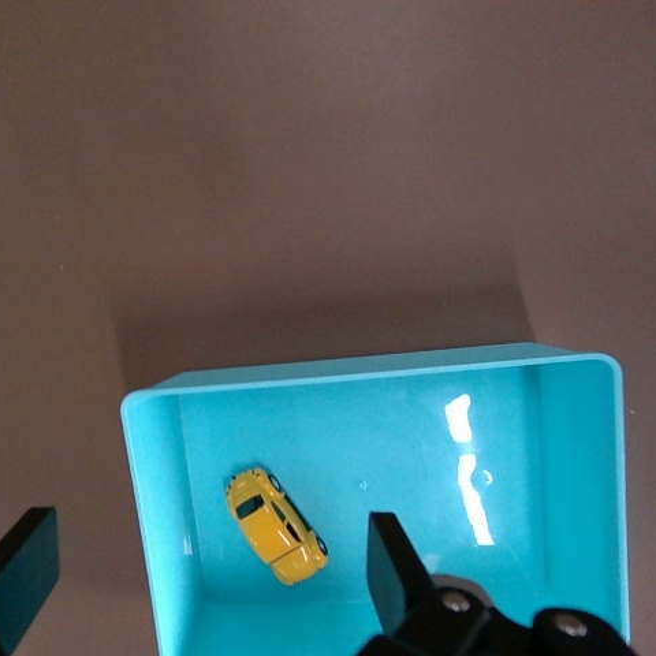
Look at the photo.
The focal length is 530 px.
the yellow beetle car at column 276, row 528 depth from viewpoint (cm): 43.5
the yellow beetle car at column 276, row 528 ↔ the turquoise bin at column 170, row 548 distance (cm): 8.7
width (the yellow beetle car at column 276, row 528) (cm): 4.9
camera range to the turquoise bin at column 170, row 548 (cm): 41.7
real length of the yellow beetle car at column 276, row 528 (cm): 10.4
